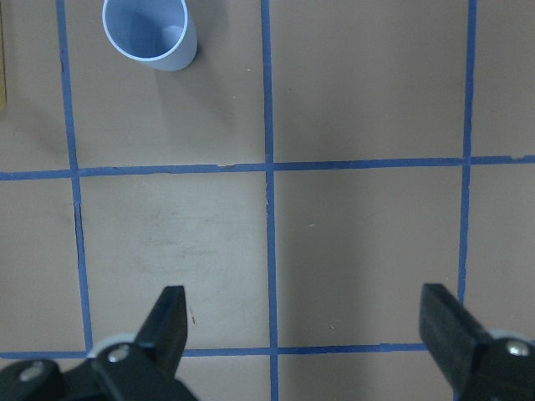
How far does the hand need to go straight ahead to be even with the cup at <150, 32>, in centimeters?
32.3 cm or so.
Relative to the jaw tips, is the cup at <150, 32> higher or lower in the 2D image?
In the 2D image, the cup at <150, 32> appears higher than the jaw tips.
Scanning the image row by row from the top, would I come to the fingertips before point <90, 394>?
Yes.
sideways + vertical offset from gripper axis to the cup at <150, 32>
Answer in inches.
Go 6.3 in to the left and 6.5 in up.
